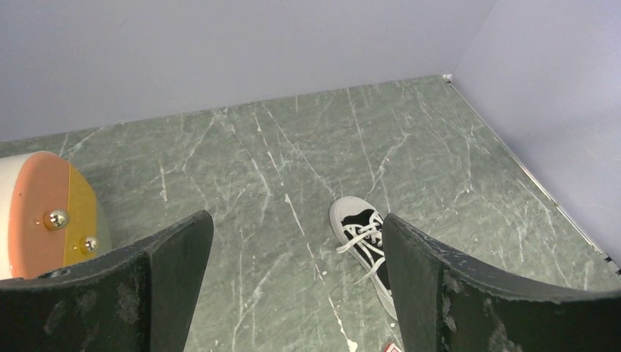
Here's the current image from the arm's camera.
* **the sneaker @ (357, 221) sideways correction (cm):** right: 9.1
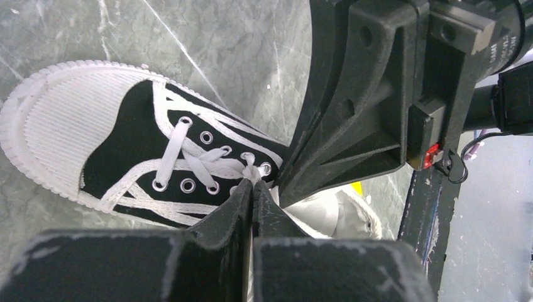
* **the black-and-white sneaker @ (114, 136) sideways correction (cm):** left: 8.0
